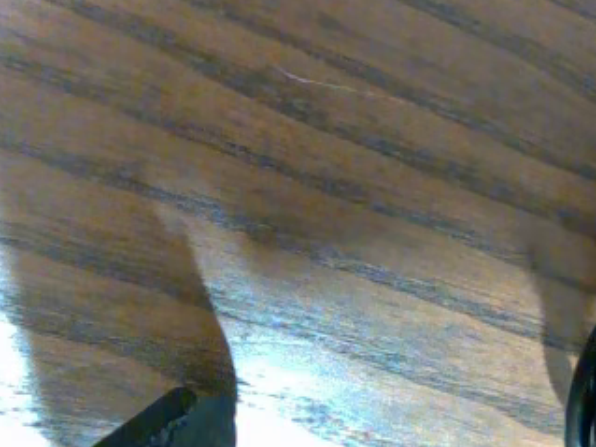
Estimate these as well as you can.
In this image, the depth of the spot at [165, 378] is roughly 99 mm.
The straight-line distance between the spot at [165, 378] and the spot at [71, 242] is 25 mm.
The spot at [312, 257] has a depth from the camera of 96 mm.
